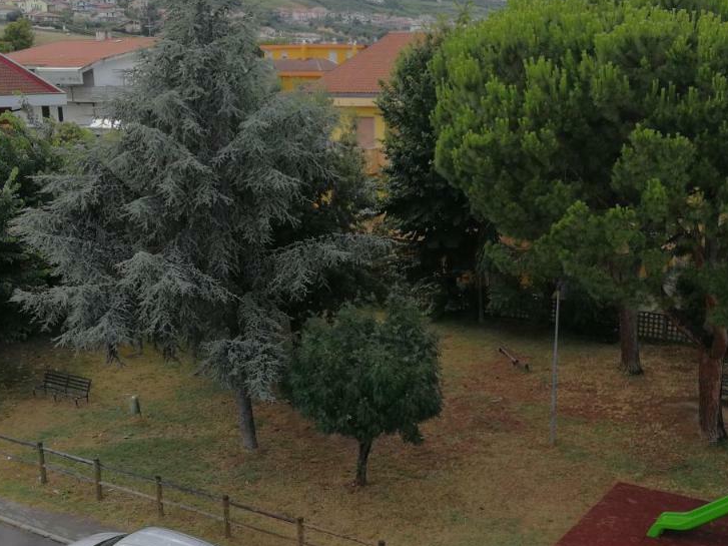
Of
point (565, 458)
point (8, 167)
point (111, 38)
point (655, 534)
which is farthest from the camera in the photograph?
point (111, 38)

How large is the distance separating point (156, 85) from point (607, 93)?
29.9 ft

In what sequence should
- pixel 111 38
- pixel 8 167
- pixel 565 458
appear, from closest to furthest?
pixel 565 458
pixel 8 167
pixel 111 38

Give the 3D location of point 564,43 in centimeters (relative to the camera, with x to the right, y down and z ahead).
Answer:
(422, -481, 1863)

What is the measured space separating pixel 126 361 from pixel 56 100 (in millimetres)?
18040

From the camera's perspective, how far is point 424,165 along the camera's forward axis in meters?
29.0

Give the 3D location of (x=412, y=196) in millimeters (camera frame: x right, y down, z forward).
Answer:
(1622, -2527, 29545)

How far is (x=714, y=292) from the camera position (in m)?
17.0

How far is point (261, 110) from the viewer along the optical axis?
18.3 meters

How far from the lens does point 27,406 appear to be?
82.4 feet

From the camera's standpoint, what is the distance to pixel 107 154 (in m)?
19.1

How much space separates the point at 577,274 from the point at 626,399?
7599 mm

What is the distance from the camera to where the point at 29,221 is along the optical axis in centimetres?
1928

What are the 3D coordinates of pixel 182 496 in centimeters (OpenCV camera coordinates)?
(-388, 480, 1886)

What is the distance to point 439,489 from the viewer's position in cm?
1879

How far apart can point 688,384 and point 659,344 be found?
431 centimetres

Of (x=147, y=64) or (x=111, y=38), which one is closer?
(x=147, y=64)

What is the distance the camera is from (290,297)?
20.5 meters

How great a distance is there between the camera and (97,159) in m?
19.4

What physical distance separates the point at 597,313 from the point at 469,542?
14.7 metres

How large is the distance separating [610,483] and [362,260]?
24.2ft

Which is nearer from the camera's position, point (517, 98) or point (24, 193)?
point (517, 98)

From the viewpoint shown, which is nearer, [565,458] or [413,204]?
[565,458]
